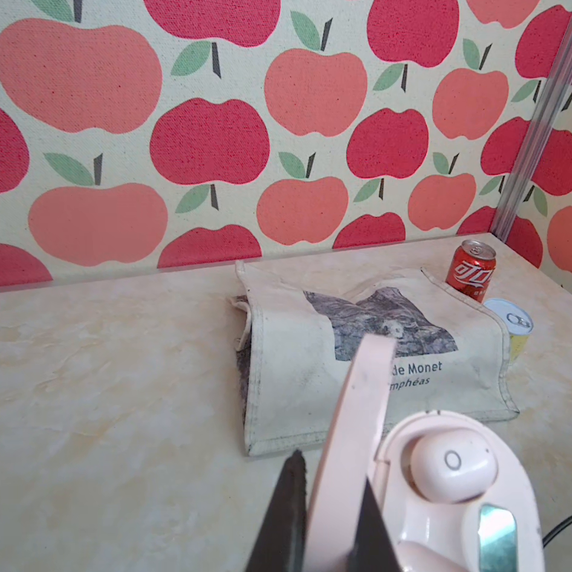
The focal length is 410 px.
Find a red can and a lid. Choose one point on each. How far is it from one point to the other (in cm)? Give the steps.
Red can: pixel (473, 263), depth ≈ 63.2 cm
Lid: pixel (509, 312), depth ≈ 61.8 cm
Gap in the image plane ≈ 8.5 cm
Depth gap = 63.2 - 61.8 = 1.4 cm
Distance = √(gap in the image plane² + depth gap²) = √(8.5² + 1.4²) = 8.6 cm
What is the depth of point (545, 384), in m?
0.594
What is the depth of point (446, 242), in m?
0.921
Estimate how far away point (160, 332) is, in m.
0.555
